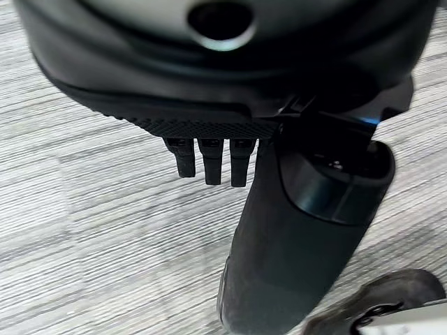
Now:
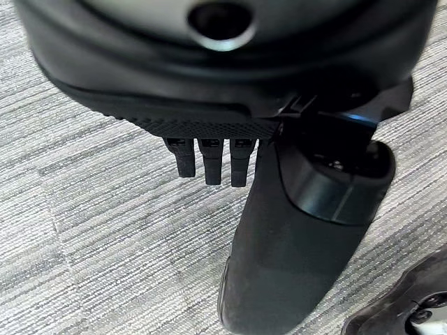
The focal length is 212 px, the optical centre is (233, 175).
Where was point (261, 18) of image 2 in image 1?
on the gripper
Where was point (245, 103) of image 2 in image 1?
on the gripper
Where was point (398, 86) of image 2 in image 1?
on the gripper
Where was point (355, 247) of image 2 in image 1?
on the gripper
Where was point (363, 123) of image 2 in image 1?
on the gripper
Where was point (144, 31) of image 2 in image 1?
on the gripper
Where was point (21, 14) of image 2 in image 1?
on the gripper
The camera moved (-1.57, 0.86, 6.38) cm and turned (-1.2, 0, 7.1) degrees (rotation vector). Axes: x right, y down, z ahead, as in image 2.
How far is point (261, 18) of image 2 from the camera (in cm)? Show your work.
Same point in image 1: it moves with the camera, so can't triangulate
Estimated depth ≈ 5.2 cm
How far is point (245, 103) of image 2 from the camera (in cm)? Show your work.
Same point in image 1: it moves with the camera, so can't triangulate
Estimated depth ≈ 6.7 cm
